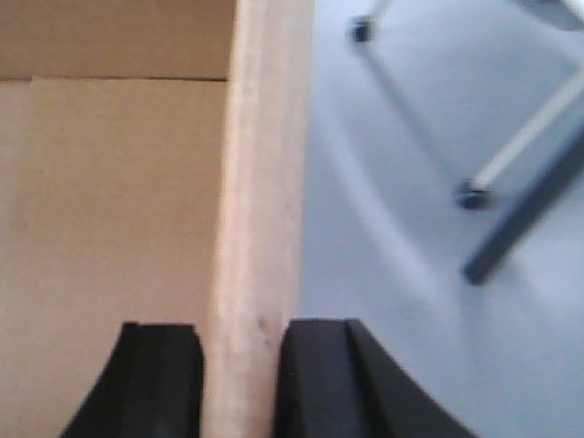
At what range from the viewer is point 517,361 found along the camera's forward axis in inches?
53.10

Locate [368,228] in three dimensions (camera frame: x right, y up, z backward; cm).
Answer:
(15.5, -1.8, -141.1)

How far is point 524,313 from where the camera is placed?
1.376 meters

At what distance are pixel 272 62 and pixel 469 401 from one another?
1244 mm

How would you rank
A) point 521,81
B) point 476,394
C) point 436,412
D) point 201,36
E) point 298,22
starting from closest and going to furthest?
point 436,412, point 298,22, point 201,36, point 476,394, point 521,81

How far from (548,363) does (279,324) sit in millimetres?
1361

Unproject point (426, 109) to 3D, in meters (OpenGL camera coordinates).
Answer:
(0.292, 0.242, -1.514)

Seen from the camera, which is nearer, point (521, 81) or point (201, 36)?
point (201, 36)

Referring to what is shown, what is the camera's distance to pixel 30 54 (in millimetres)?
318

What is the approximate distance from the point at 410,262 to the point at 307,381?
4.289 ft

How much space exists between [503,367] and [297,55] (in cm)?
130.3

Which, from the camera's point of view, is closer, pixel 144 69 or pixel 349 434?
pixel 349 434

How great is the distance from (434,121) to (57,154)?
1.256m

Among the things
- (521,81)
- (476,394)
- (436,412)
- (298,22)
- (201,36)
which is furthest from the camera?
(521,81)

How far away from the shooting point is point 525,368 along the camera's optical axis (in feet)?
4.415

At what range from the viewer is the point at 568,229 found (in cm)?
147.1

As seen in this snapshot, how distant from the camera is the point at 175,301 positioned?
318 mm

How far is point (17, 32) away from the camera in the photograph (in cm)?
29.9

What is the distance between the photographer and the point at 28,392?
0.307 m

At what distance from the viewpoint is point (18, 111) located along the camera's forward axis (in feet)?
1.119

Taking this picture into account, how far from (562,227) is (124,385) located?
58.86 inches

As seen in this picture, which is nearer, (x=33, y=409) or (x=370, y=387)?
(x=370, y=387)

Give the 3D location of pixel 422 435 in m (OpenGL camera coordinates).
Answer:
(0.015, -0.025, -0.082)
